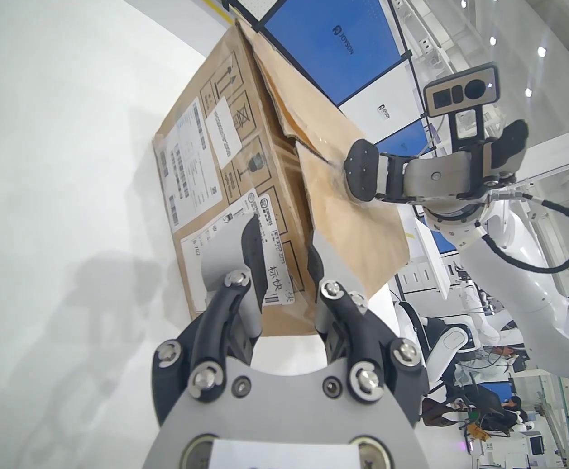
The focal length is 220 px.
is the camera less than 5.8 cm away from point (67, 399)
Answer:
no
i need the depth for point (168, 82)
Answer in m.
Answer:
0.295 m
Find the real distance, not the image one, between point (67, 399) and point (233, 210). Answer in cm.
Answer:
18.5 cm
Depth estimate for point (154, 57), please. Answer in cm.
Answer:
28.9 cm
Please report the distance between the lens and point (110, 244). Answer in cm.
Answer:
19.4 cm
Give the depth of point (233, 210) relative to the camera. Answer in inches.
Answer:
7.0 in
